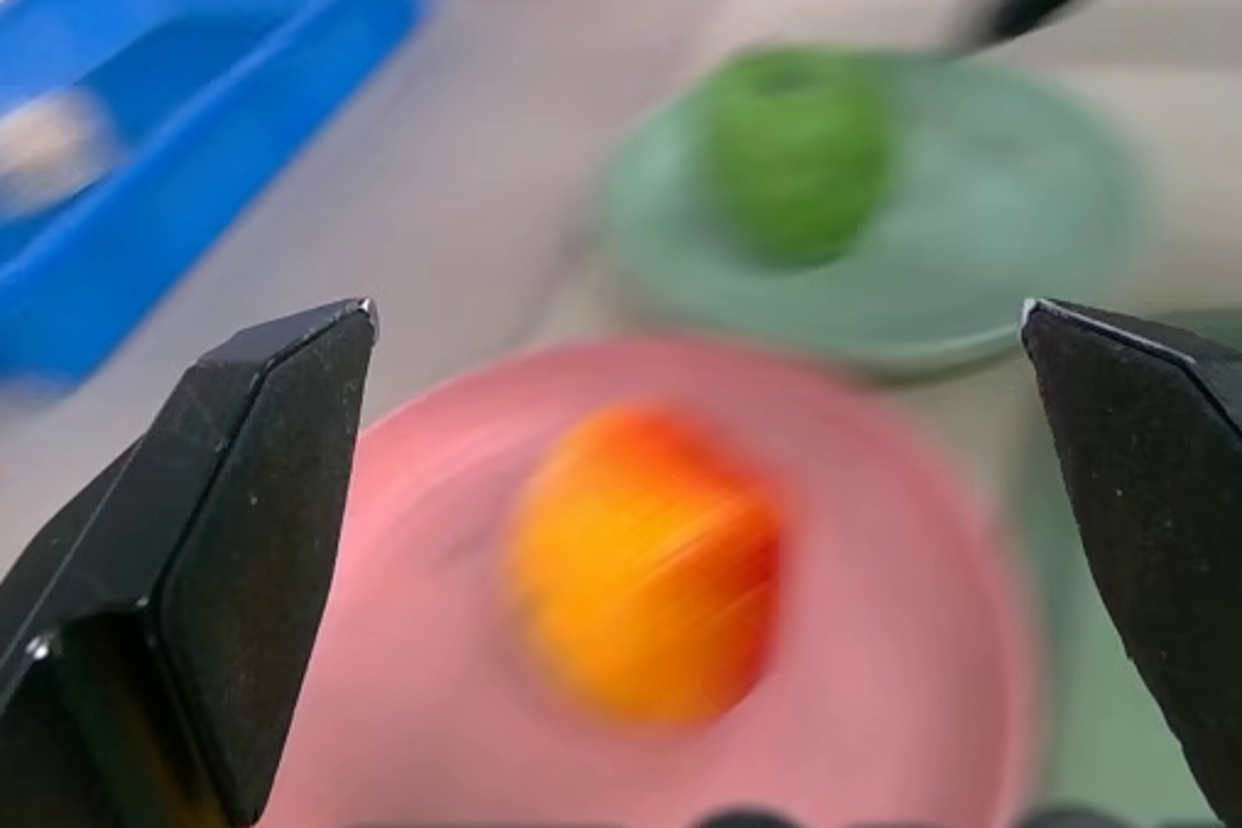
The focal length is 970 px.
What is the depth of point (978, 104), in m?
0.394
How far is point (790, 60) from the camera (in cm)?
34.1
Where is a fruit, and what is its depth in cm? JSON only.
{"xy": [647, 552], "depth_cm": 20.1}
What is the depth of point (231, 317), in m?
0.395
